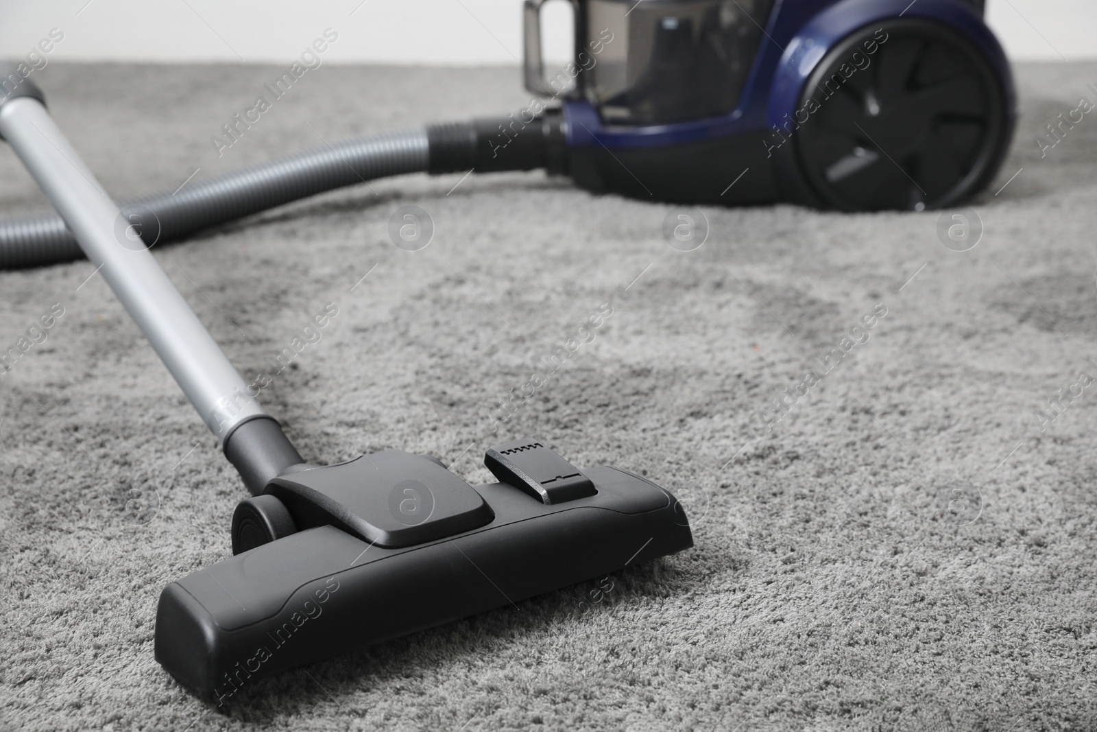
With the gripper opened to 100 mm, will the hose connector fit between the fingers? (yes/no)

yes

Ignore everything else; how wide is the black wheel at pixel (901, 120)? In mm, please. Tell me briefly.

I'd say 198 mm.

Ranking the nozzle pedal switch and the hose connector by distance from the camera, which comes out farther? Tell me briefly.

The hose connector, by depth.

